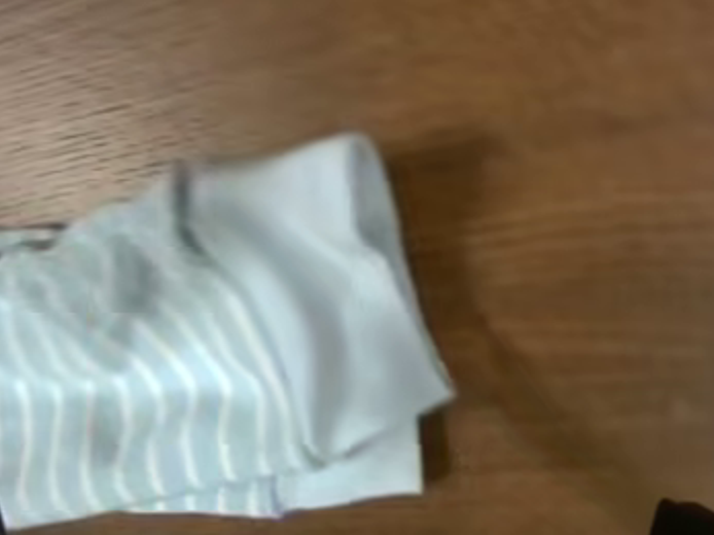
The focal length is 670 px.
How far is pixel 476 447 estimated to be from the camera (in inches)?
6.26

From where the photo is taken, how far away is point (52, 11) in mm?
170

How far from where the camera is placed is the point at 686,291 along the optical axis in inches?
5.57

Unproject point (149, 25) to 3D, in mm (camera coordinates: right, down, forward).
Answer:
(-51, -59, 163)

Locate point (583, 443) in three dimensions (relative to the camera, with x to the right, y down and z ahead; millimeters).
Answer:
(52, 40, 152)

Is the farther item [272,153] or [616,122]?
[272,153]

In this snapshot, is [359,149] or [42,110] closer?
[359,149]

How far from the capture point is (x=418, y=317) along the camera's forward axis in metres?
0.146

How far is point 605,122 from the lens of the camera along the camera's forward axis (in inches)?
5.53

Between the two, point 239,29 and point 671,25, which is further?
point 239,29

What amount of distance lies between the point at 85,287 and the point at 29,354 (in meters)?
0.029

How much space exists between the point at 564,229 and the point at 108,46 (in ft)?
0.392

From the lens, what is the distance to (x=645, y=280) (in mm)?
143

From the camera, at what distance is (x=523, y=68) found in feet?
0.469

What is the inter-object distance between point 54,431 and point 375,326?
0.096 m

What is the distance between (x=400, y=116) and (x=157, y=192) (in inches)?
2.25

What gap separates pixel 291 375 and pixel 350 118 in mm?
60

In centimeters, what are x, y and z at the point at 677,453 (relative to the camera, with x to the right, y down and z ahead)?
(7.1, 4.1, 14.7)

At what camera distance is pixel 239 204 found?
5.75 inches

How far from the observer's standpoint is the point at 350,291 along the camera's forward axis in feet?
0.478

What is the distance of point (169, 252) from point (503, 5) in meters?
0.091
